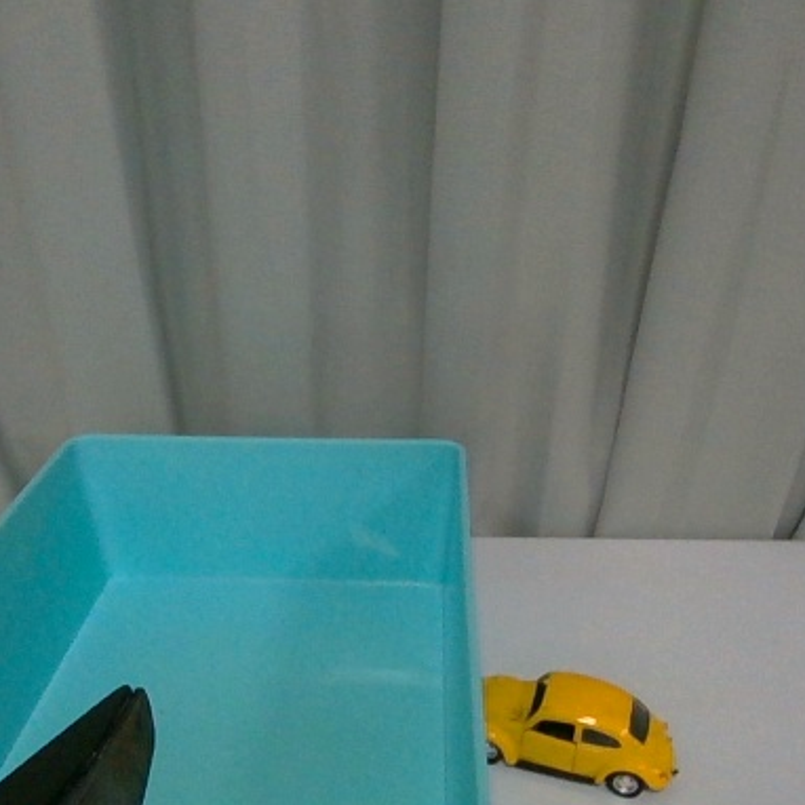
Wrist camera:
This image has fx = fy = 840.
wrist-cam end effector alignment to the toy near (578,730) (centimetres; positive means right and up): (8, -22)
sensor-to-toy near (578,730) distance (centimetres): 40
